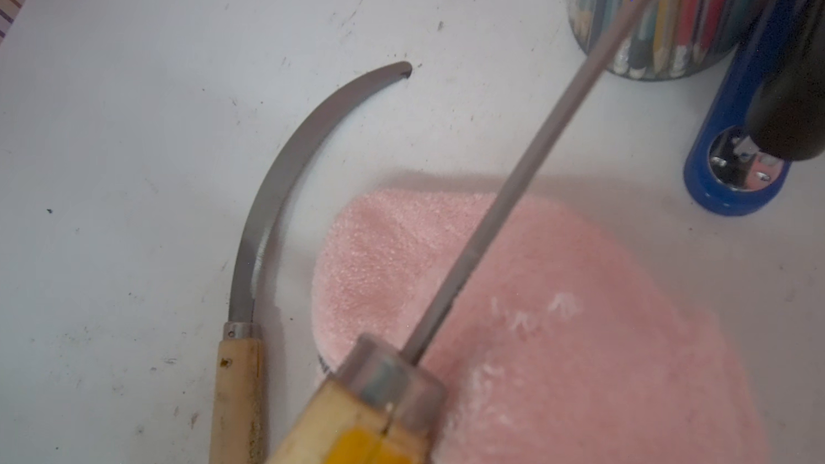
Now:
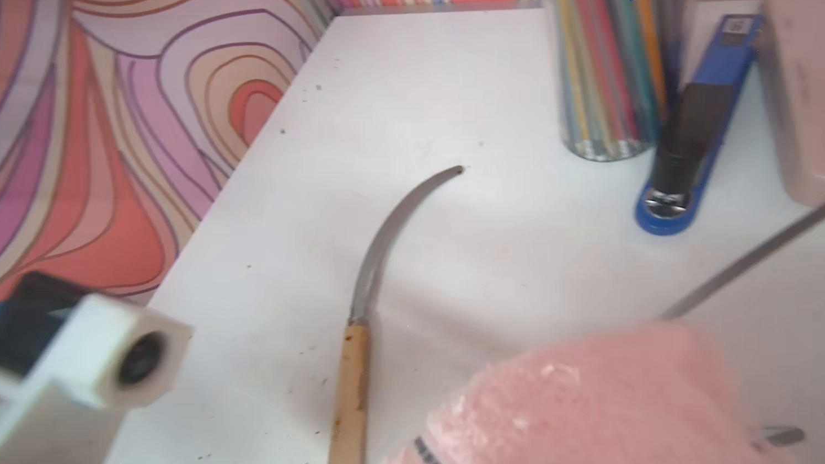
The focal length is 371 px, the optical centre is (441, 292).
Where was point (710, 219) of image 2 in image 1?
[797, 194]
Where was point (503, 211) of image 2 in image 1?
[478, 151]
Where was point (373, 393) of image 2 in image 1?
[276, 442]
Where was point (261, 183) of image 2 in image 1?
[57, 59]
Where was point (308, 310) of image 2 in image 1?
[159, 297]
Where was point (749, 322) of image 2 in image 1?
out of view
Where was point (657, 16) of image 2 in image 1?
out of view
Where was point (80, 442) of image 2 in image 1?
out of view
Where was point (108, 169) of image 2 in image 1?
out of view
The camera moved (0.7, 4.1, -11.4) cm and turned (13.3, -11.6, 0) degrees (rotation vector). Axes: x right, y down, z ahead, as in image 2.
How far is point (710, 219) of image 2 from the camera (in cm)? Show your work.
Match in image 1: (797, 194)
Lens distortion: small
Without the rotation = (797, 194) rotated by (-13.3, 11.6, 0) degrees = (958, 269)
Parallax in x = 958 - 710 = 248 px
Pixels from centre = 958 - 441 = 517 px
Depth = (focal length * move right - pixels from centre * move ahead) / parallax = (371 * 0.7 - 517 * (-11.4)) / 248 = (259.7 - (-5893.8)) / 248 = 6153.5 / 248 = 24.8 cm
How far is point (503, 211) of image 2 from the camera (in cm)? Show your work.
Match in image 1: (478, 151)
Lens distortion: small, but non-square pixels can throw off triangulation
Estimated depth: about 31.4 cm
